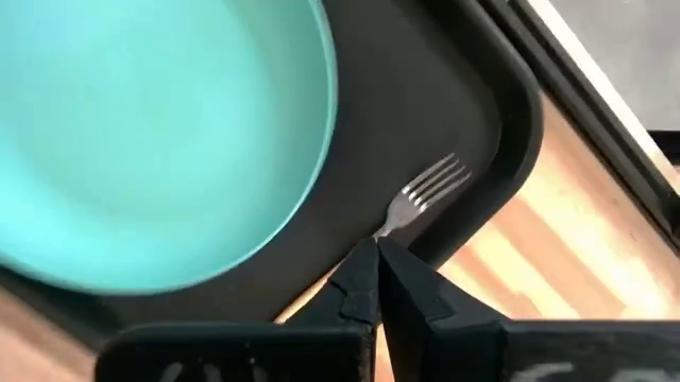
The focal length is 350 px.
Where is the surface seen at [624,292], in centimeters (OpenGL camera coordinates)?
(24.3, -8.8, -29.8)

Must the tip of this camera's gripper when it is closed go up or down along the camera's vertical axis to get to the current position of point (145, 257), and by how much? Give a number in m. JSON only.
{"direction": "down", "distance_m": 0.028}

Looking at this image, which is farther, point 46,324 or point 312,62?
point 46,324

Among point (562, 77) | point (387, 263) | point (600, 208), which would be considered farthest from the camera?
point (600, 208)

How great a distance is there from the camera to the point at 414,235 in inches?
10.52

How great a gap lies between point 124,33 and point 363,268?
23.3 centimetres

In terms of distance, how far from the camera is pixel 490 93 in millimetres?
251

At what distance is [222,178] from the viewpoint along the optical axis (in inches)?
9.47

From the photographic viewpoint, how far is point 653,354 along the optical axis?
0.035 m

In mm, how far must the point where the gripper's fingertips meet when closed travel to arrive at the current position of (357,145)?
150

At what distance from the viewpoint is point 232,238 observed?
0.779 feet

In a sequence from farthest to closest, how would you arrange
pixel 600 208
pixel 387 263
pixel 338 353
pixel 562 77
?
pixel 600 208 > pixel 562 77 > pixel 387 263 > pixel 338 353

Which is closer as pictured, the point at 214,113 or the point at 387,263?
the point at 387,263

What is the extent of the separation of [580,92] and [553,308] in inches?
7.04

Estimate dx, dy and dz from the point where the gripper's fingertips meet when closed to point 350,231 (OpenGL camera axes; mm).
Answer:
(-8, -12, -152)

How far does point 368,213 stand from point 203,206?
4.68 inches

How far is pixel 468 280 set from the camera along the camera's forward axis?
0.281 metres

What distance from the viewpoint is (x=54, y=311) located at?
23.7cm

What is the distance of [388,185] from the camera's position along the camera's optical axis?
25.8cm

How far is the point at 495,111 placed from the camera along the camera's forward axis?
0.836ft

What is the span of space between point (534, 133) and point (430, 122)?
0.238ft

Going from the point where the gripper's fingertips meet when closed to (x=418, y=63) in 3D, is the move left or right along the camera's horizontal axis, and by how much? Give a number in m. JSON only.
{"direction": "right", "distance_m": 0.040}

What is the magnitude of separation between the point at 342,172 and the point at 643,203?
0.247 metres

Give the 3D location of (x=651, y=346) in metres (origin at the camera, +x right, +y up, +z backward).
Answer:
(0.031, -0.016, -0.035)

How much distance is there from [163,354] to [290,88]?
8.30 inches

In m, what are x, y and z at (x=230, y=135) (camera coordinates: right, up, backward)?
(-0.080, 0.038, -0.235)
